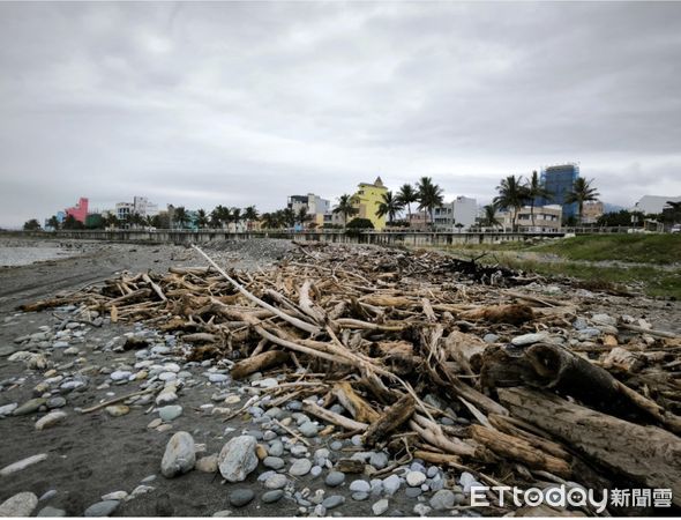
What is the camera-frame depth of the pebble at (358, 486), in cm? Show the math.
Edge pixels: (349, 485), (370, 486)
Physical span across the view ≈ 15.1 cm
Apparent span = √((370 − 349)² + (486 − 485)²) = 21 px
Focal length ≈ 360 px
Depth = focal length × physical span / apparent span = 360 × 15.1 / 21 = 258.9 cm
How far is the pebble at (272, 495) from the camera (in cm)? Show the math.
Edge pixels: (261, 498), (284, 494)
Physical span across the view ≈ 15.6 cm
Apparent span = √((284 − 261)² + (498 − 494)²) = 23 px
Depth = focal length × physical span / apparent span = 360 × 15.6 / 23 = 244.2 cm
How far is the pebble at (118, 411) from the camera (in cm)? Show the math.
Edge pixels: (105, 411), (129, 409)
Physical span across the view ≈ 24.6 cm
Apparent span = √((129 − 105)² + (411 − 409)²) = 24 px
Depth = focal length × physical span / apparent span = 360 × 24.6 / 24 = 369.0 cm
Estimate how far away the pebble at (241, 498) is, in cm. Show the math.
Edge pixels: (228, 498), (254, 498)
Physical span across the view ≈ 17.6 cm
Apparent span = 254 − 228 = 26 px
Depth = focal length × physical span / apparent span = 360 × 17.6 / 26 = 243.7 cm
